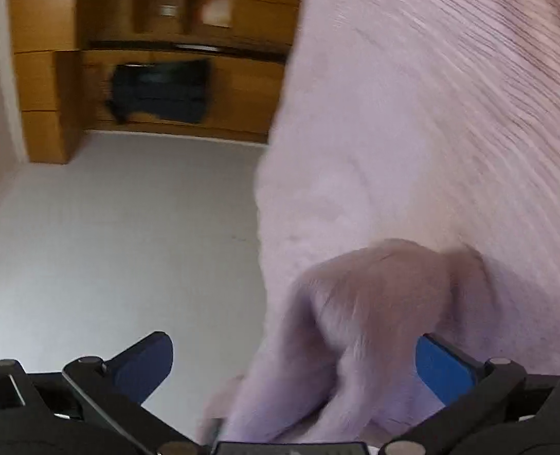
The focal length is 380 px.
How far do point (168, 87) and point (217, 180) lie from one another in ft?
3.543

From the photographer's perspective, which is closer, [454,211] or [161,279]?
[454,211]

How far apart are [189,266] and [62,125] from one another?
2116 millimetres

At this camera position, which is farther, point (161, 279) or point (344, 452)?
point (161, 279)

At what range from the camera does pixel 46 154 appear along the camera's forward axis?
3.492m

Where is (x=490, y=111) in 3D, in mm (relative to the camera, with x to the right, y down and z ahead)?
(193, -110, 303)

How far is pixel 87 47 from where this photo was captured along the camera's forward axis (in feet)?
10.406

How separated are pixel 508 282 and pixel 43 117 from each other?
4.095 m

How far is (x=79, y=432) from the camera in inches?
2.18

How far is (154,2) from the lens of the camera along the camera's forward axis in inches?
115.99

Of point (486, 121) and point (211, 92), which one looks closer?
point (486, 121)

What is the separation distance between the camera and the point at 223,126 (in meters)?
3.880

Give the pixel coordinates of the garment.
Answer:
(360,336)

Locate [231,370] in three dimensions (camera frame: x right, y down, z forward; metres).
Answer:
(-0.313, 0.901, 2.282)

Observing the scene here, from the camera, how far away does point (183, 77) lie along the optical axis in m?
3.437

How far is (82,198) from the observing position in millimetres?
3194

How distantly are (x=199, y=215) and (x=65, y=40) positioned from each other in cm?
208.4

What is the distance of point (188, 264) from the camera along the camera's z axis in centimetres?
285.0
